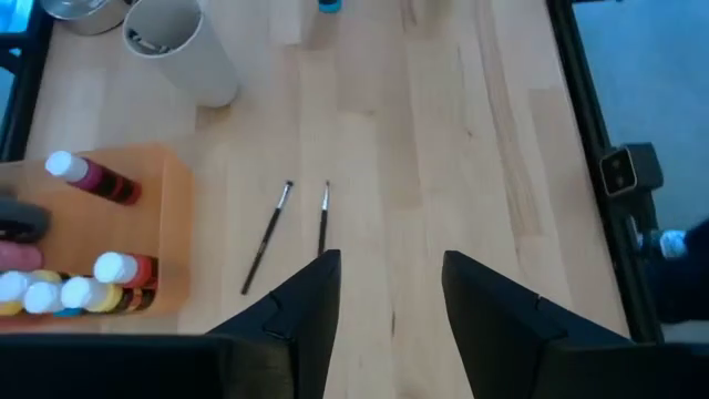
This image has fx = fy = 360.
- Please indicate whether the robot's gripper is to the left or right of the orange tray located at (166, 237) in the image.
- right
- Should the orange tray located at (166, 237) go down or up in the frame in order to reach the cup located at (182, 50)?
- up
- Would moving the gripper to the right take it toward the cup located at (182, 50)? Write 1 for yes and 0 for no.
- 0
